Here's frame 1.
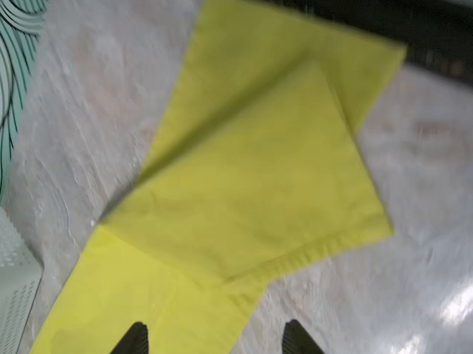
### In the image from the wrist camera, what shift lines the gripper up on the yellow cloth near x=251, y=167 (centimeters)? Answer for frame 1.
right by 4.0; up by 0.3

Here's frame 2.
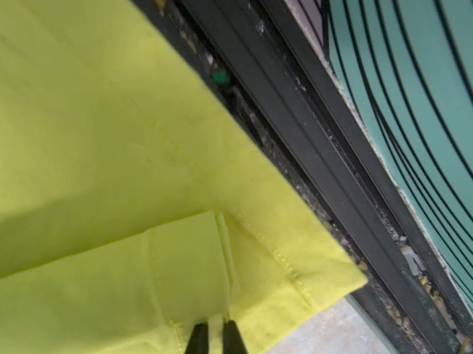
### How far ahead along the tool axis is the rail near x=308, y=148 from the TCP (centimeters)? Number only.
5.5

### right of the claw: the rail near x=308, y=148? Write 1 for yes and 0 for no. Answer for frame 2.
1

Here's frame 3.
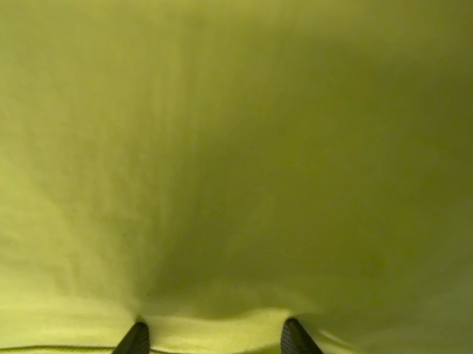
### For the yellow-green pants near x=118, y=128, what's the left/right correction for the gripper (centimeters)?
left by 2.1

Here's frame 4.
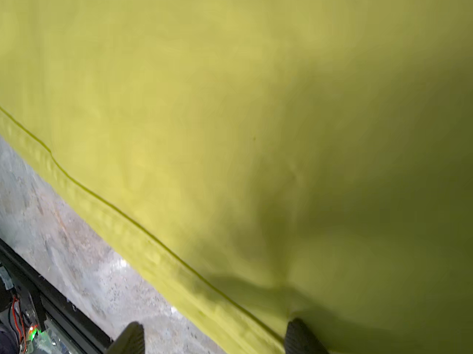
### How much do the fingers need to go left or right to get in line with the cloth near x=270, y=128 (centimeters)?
right by 1.9

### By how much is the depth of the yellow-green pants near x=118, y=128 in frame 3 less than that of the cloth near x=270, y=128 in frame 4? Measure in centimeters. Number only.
2.2

